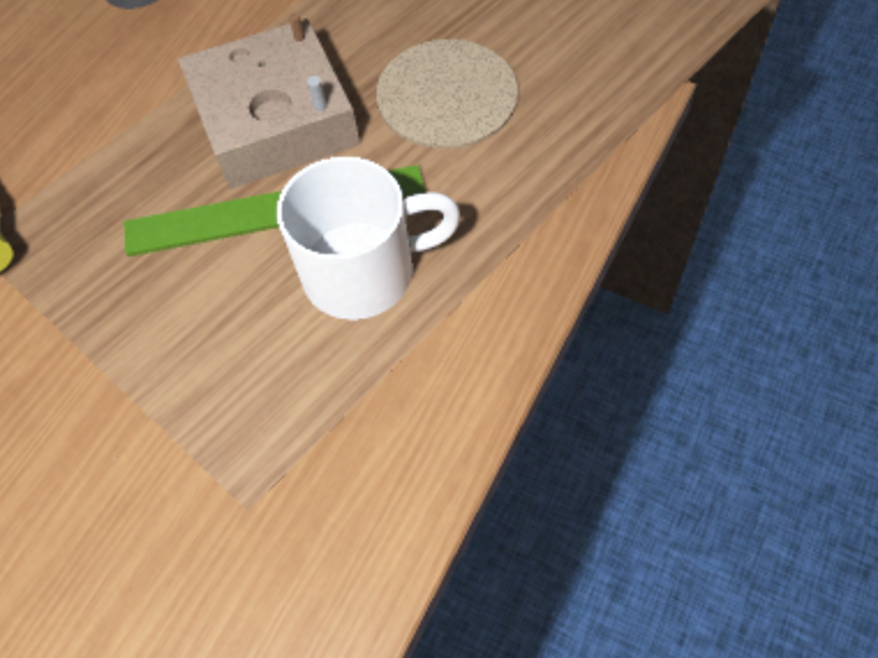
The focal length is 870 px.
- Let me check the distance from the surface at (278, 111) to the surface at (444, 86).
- 120 millimetres
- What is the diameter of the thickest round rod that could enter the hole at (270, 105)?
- 28 millimetres
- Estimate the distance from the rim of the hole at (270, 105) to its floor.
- 10 millimetres
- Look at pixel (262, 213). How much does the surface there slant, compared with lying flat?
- 1 degree
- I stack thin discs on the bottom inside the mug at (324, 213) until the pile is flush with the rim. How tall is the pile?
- 64 millimetres
